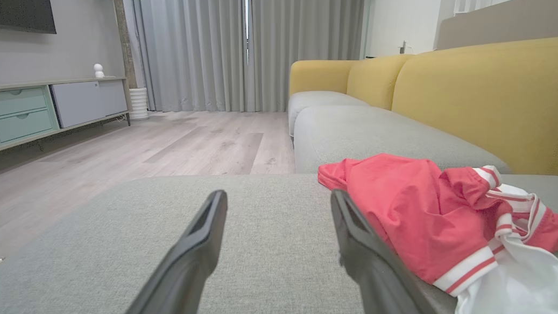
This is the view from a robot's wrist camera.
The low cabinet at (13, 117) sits 157 centimeters from the camera.
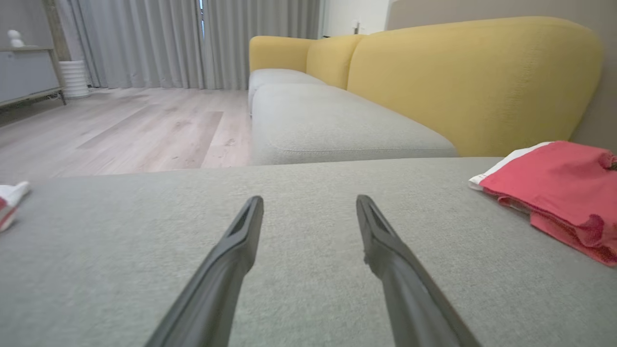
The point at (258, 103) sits 103 centimeters from the camera.
